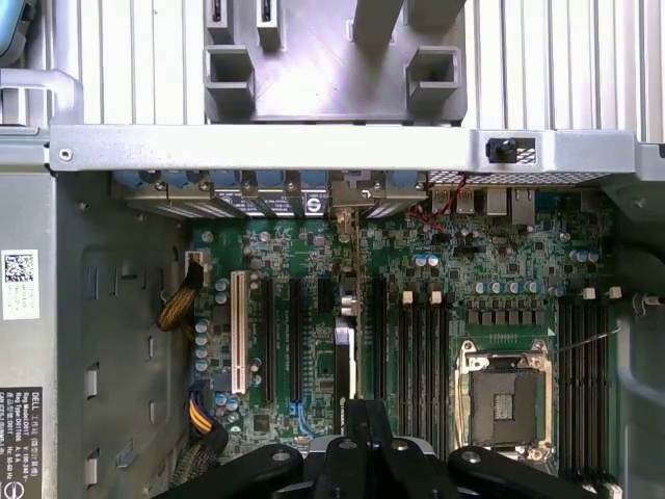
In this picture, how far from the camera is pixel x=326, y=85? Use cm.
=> ~32.1 cm
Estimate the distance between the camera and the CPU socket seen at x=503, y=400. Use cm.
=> ~30.8 cm
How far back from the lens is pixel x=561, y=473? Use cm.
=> ~31.0 cm
